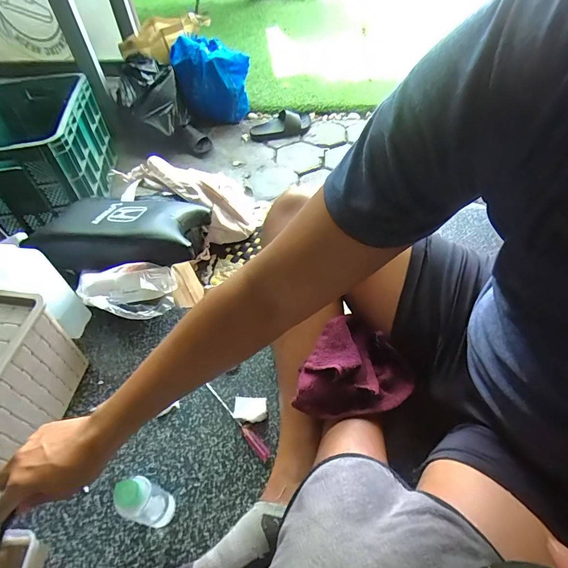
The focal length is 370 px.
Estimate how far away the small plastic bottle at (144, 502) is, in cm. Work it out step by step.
Edges: (113, 502), (175, 502)
Physical size ≈ 7.9 cm
Apparent size = 175 - 113 = 62 px
Depth = focal length * physical size / apparent size = 370 * 7.9 / 62 = 47.1 cm
